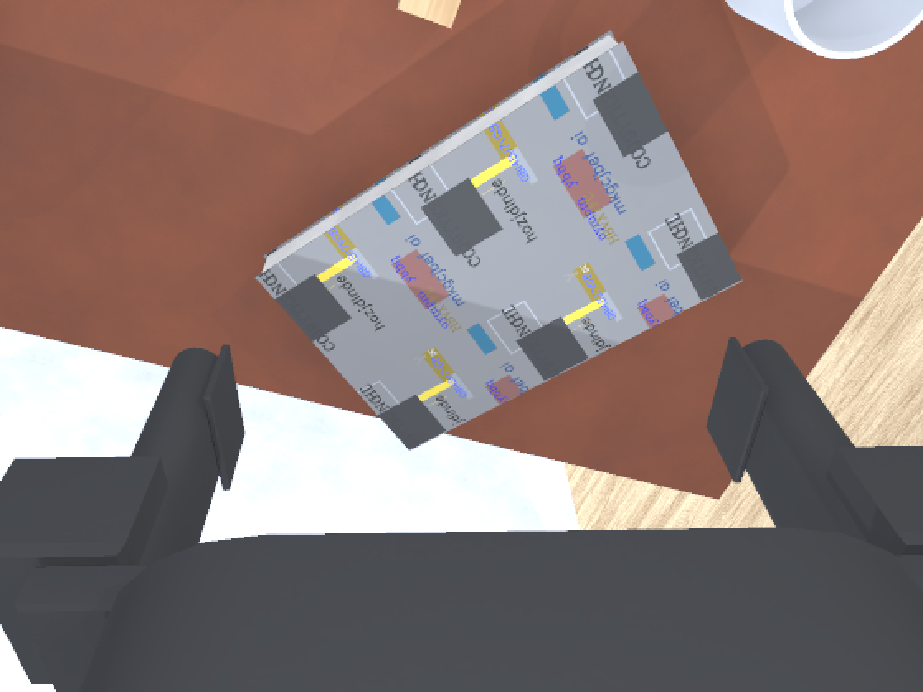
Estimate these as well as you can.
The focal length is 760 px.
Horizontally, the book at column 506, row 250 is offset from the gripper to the right.
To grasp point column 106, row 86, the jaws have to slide left.
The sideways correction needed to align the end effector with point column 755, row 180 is 19 centimetres to the right.
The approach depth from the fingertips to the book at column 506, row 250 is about 29 centimetres.
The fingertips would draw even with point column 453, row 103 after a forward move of 32 centimetres.
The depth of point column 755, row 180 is 45 centimetres.
